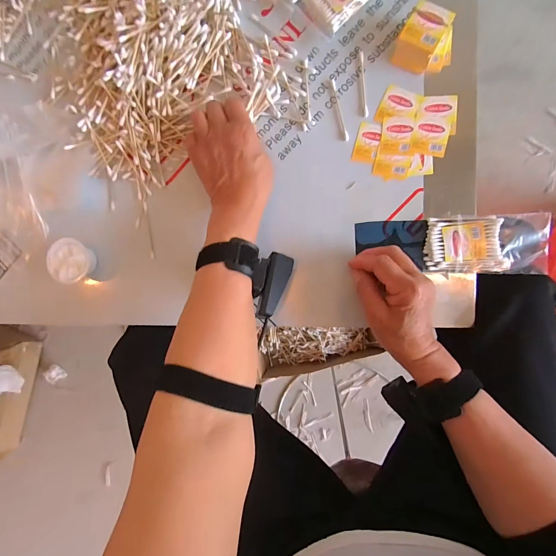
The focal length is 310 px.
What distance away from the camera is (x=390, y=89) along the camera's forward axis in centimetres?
35.5

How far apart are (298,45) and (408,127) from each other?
16.1 centimetres

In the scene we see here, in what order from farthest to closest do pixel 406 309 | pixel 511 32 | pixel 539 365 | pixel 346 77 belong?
pixel 511 32 > pixel 346 77 > pixel 539 365 > pixel 406 309

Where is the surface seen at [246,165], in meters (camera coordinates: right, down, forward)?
(-0.032, -0.117, 0.322)

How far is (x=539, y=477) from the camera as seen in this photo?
0.831 ft

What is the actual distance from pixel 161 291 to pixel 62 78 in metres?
0.294

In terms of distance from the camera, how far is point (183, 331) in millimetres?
263

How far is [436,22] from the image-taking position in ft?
1.059

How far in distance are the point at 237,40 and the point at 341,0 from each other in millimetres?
123

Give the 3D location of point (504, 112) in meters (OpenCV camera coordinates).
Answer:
(0.534, -0.390, 0.734)

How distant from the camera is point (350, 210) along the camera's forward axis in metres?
0.367

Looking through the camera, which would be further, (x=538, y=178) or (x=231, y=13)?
(x=538, y=178)

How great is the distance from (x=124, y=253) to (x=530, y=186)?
2.947 ft

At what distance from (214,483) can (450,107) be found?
0.424m

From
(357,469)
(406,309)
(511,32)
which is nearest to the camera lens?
(406,309)

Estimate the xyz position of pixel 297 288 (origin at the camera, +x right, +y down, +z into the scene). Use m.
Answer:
(0.024, 0.012, 0.376)

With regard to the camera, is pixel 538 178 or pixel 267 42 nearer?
pixel 267 42

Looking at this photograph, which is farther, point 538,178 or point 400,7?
point 538,178

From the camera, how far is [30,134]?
1.280 feet

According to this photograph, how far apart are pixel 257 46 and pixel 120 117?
18.3 cm

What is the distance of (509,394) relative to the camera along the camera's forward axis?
339 mm

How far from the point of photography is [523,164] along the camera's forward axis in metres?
0.753

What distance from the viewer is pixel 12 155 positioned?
392mm
